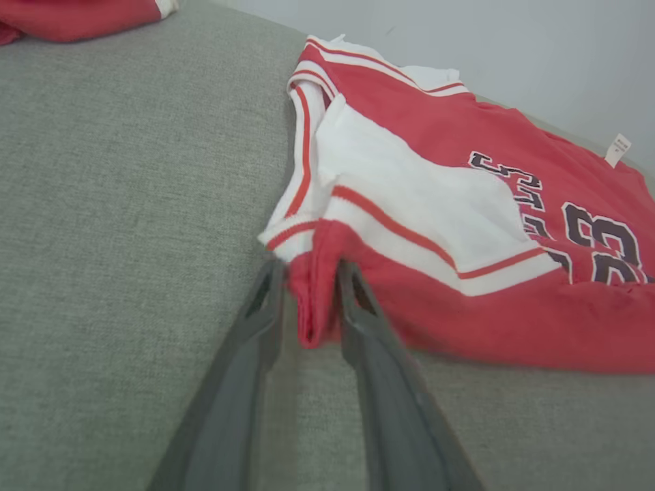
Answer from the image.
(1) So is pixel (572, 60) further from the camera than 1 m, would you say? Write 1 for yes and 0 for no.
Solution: 0
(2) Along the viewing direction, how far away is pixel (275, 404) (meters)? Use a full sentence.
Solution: The camera is separated from pixel (275, 404) by 0.111 m.
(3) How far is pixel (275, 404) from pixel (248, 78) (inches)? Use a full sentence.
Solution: Between pixel (275, 404) and pixel (248, 78), the distance is 7.9 in.
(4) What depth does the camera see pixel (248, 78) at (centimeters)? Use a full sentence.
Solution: The depth of pixel (248, 78) is 21.8 cm.
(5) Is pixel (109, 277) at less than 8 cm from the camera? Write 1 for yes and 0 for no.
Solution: 0
